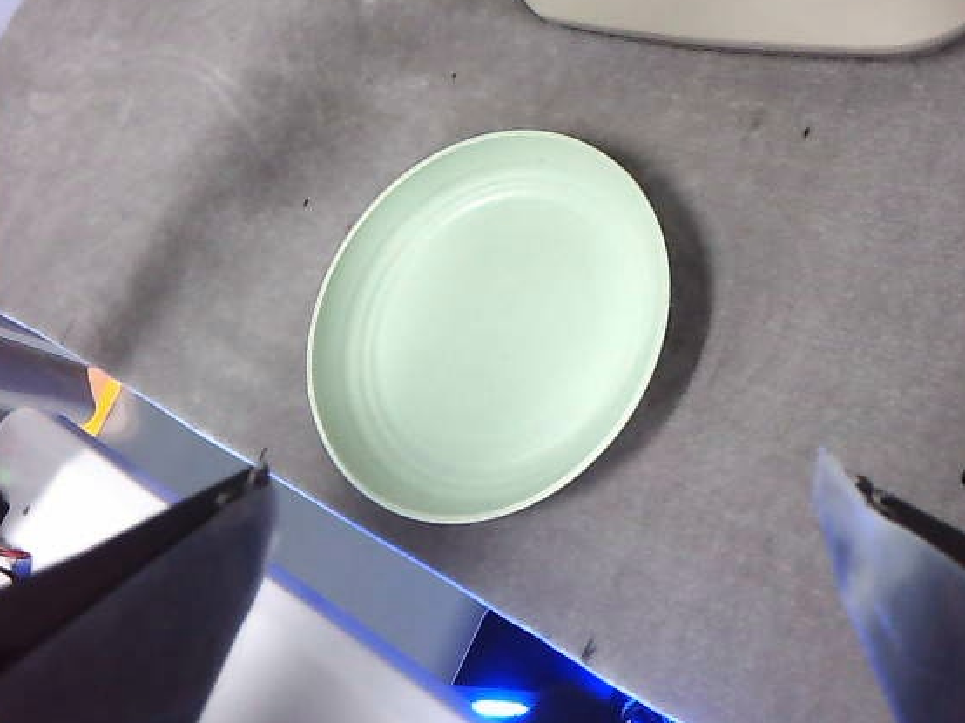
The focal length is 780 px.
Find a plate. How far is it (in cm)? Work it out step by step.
Position in the image: (488, 326)
Endpoints: (372, 501), (604, 153)
Size in pixels = sqrt((604 - 372)^2 + (501 - 153)^2) = 418 px
True size: about 19.8 cm
Depth = focal length * true size / size in pixels = 780 * 19.8 / 418 = 36.9 cm
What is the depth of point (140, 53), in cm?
62.8
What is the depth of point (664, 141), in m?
0.394
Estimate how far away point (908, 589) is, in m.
0.107
